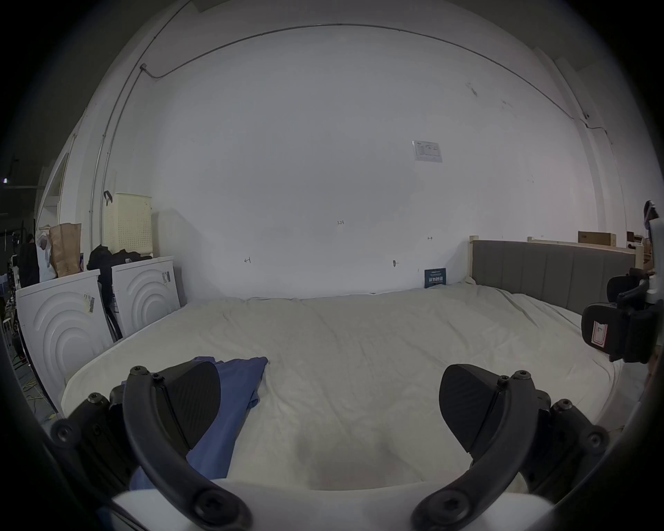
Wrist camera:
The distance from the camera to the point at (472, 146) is 113.0 centimetres.
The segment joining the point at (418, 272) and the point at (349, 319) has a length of 70.1 centimetres.
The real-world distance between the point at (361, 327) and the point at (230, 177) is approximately 128.6 centimetres.
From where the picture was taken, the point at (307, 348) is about 59.7 centimetres away.
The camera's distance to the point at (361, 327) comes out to 72.8 centimetres.
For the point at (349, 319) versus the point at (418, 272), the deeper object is the point at (418, 272).
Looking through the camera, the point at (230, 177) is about 118.9 centimetres away.
